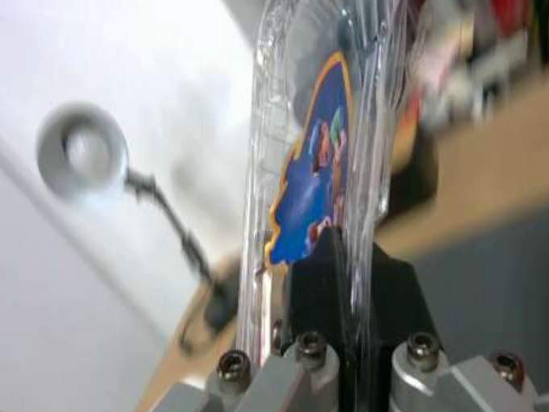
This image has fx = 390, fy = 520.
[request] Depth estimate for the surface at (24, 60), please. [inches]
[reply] about 39.4 inches
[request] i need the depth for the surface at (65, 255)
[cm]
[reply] about 131.7 centimetres
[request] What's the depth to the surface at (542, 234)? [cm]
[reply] about 40.3 centimetres
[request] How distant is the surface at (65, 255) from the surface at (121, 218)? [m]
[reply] about 0.278 metres
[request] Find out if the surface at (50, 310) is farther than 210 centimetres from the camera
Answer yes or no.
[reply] no
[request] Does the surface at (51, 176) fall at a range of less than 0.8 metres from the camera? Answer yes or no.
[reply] yes
